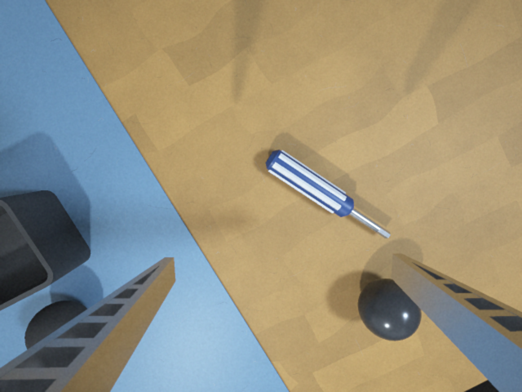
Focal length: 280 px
Judging from the image, how far is the point at (402, 132) from the ball at (388, 311)?
Options: 0.41 m | 0.13 m | 0.28 m | 0.19 m

0.13 m

Please tell me the depth of the point at (402, 132) as seen from the camera.
Options: 0.21 m | 0.51 m | 0.33 m

0.21 m

How far off is the screwdriver at (318, 188) from whoever took this picture?
Options: 0.42 m | 0.88 m | 0.20 m | 0.09 m

0.20 m

between the ball at (388, 311) and the point at (493, 261) which is further from camera
Options: the point at (493, 261) | the ball at (388, 311)

the point at (493, 261)

The point at (159, 134) from the screwdriver at (318, 188), distance?
Options: 0.12 m | 0.26 m | 0.06 m

0.12 m

Estimate depth: the point at (160, 3).
Options: 0.19 m | 0.12 m

0.19 m

